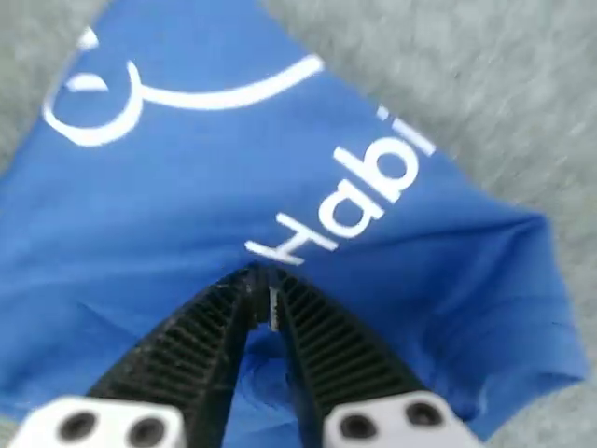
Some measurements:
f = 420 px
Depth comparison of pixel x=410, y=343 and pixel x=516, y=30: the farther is pixel x=410, y=343.
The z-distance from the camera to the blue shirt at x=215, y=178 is 12.8 cm.
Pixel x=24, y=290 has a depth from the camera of 13.6 cm.
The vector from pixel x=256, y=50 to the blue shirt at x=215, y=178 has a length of 3.9 cm.
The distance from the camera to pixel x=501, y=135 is 13.6 cm.
